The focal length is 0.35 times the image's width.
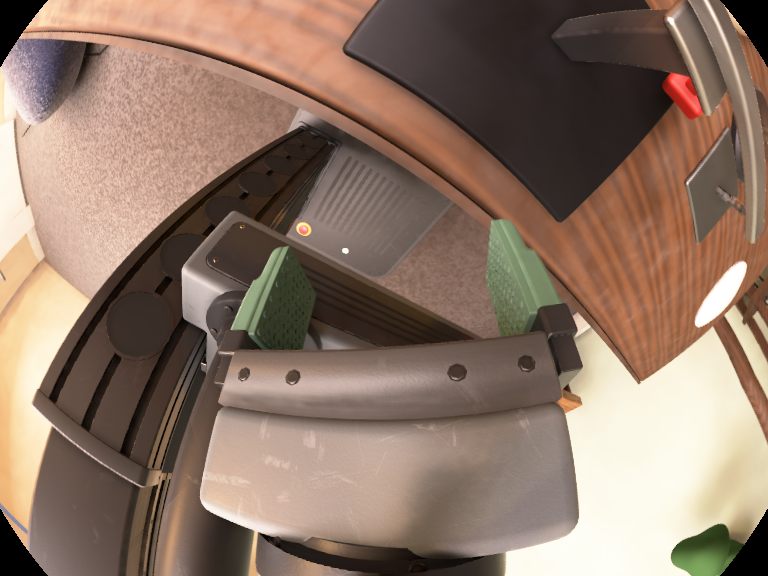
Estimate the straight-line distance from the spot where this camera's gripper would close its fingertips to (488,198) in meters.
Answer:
0.122

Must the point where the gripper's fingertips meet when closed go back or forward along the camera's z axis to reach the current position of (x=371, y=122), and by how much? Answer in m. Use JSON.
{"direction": "forward", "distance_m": 0.034}

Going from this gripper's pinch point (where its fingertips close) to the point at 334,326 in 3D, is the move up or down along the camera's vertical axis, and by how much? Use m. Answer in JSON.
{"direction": "down", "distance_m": 0.040}

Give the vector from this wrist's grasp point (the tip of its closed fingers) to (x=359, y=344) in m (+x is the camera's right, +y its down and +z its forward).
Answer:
(-0.021, 0.053, 0.056)

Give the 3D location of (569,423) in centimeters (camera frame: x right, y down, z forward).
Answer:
(106.4, 77.8, 113.3)

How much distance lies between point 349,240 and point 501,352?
796 mm

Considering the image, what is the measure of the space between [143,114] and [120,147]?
278 mm

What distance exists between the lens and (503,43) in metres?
0.104

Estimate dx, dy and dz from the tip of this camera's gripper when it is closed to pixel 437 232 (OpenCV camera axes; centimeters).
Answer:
(21.8, -21.7, 94.4)

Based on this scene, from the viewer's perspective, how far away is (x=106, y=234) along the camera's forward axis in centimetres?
109.5

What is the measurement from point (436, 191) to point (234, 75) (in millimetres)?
631

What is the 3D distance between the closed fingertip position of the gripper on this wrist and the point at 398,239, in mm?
700

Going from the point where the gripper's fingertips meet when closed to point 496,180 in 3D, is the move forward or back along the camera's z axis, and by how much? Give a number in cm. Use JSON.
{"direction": "forward", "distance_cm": 5.7}

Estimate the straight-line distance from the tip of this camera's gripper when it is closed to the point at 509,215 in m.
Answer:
0.139

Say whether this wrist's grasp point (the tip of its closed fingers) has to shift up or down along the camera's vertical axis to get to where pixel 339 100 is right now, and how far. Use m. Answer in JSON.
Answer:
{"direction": "up", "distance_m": 0.118}

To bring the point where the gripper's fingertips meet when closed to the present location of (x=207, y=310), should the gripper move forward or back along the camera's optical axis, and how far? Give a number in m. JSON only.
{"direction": "forward", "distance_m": 0.022}

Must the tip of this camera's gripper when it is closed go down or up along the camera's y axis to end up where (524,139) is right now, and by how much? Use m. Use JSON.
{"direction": "up", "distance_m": 0.091}

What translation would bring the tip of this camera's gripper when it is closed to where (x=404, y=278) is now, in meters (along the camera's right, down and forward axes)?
(0.093, -0.032, 1.128)

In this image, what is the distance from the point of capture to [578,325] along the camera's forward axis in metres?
1.325

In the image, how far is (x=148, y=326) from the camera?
0.505ft
